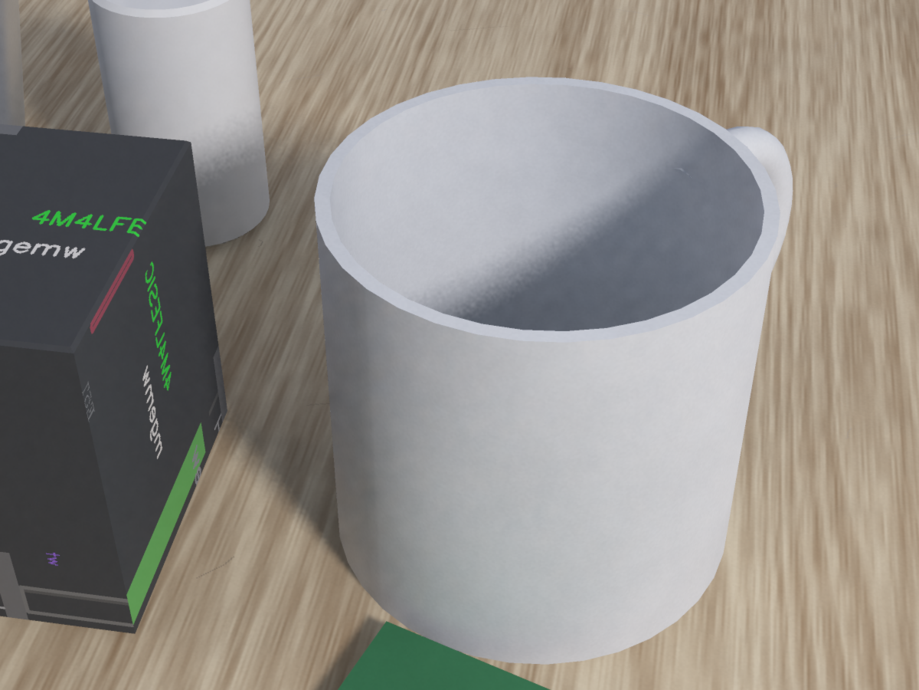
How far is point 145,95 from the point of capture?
0.390 m

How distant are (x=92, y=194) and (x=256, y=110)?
0.116m

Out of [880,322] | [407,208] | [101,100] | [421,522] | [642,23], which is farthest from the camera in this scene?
[642,23]

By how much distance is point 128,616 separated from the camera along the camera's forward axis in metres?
0.312

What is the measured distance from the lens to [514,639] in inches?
12.05

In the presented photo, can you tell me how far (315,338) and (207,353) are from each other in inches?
1.95

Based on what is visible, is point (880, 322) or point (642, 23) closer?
point (880, 322)

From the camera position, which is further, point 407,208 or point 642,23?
point 642,23

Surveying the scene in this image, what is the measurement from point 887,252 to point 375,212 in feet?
0.569

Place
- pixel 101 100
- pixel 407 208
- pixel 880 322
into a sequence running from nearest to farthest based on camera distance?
pixel 407 208 < pixel 880 322 < pixel 101 100

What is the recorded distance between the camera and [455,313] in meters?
0.357

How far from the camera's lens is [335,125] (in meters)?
0.474

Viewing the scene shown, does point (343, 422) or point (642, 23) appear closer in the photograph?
point (343, 422)

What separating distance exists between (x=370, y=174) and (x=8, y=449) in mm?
92

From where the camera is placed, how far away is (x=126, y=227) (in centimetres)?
29.4

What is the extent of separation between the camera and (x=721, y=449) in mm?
294

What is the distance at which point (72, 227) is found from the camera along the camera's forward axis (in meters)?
0.294

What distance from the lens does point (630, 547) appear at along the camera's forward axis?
0.292 m

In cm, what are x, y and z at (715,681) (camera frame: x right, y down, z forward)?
(5.3, 7.0, 30.8)

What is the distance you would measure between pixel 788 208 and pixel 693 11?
205mm

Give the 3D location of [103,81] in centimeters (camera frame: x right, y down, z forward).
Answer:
(-9.6, -7.1, 40.0)

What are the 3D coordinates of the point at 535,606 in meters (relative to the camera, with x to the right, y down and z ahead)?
(0.015, 0.053, 0.299)

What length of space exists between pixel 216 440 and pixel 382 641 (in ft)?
0.260
